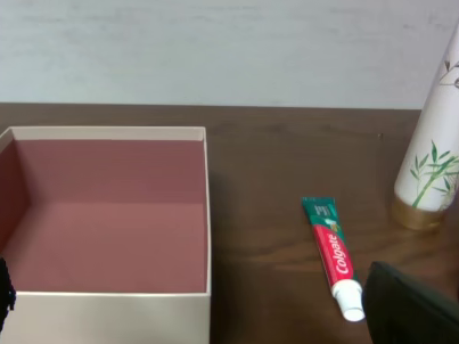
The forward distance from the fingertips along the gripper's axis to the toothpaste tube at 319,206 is 24.5 centimetres.
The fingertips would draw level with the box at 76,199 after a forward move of 26.8 centimetres.
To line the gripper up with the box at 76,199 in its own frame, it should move 11.4 centimetres to the left and 13.8 centimetres down.
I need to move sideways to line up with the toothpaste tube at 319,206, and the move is 13.8 centimetres to the right.
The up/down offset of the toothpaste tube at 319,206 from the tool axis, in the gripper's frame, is 13.1 centimetres down.
